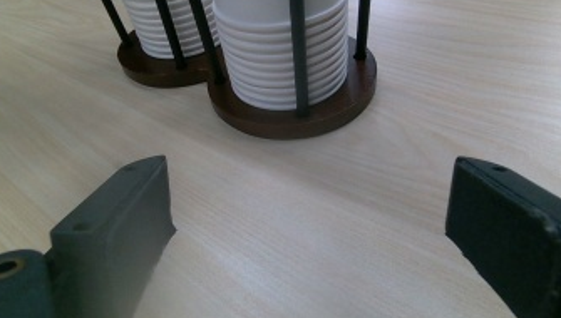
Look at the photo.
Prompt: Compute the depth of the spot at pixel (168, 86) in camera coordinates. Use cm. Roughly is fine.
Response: approx. 25 centimetres

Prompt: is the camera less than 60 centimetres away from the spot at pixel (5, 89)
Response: yes

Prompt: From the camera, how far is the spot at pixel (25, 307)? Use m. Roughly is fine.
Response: approx. 0.05 metres

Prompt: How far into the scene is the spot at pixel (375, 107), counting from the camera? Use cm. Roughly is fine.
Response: approx. 21 centimetres

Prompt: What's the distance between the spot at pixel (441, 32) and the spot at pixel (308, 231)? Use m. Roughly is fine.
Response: approx. 0.19 metres

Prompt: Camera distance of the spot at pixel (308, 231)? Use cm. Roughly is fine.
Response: approx. 16 centimetres

